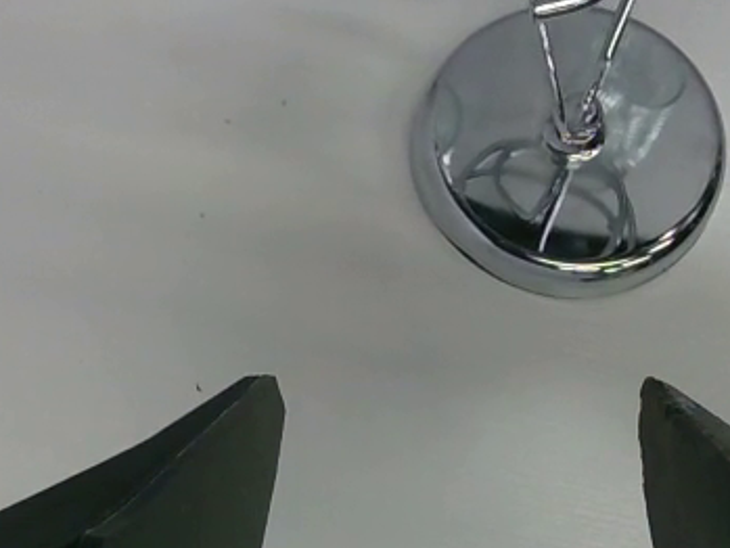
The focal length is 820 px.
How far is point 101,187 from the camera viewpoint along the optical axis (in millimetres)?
403

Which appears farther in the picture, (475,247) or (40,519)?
(475,247)

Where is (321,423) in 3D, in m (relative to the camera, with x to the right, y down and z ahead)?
(-0.019, 0.065, 0.359)

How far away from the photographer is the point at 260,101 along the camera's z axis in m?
0.411

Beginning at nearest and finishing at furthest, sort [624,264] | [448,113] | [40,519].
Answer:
[40,519], [624,264], [448,113]

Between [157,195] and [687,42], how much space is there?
273 millimetres

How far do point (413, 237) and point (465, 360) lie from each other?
6.3 cm

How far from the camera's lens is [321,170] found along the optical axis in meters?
0.397

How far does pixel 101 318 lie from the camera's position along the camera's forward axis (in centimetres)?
38.2

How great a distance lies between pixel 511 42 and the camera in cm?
38.8

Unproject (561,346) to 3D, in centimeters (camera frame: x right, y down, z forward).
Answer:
(8.9, 3.3, 36.2)

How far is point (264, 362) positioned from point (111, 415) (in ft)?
0.229

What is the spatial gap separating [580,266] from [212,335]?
0.550ft

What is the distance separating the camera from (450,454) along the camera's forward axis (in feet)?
1.150

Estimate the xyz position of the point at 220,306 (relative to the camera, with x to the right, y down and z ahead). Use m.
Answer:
(-0.065, 0.015, 0.380)

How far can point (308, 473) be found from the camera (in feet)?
1.157

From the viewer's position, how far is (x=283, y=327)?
374 mm

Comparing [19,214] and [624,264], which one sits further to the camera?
[19,214]

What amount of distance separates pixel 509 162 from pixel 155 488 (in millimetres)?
297

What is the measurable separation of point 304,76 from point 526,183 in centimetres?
12.6

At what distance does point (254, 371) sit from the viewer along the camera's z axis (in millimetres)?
369

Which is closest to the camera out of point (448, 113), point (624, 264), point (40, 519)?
point (40, 519)

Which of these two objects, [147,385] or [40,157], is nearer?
[147,385]
